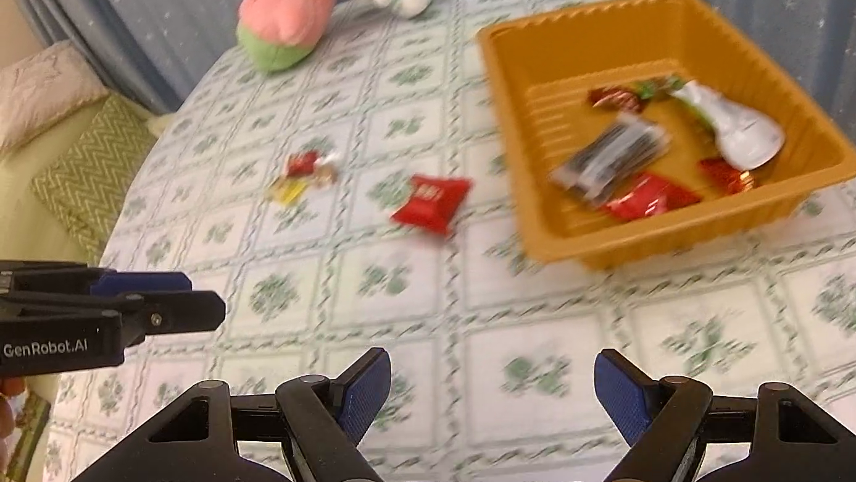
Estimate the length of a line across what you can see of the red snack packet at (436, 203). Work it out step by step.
True size ≈ 3.7 cm
Endpoints: (411, 190), (456, 213)
Apparent size = √((456 − 411)² + (213 − 190)²) = 51 px
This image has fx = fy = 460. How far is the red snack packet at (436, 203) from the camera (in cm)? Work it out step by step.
Depth = focal length × true size ÷ apparent size = 460 × 3.7 ÷ 51 = 33.4 cm
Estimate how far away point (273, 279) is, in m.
0.353
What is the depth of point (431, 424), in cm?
25.3
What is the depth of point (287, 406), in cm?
8.0
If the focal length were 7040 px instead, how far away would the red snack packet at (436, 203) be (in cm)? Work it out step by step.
Depth = focal length × true size ÷ apparent size = 7040 × 3.7 ÷ 51 = 510.7 cm
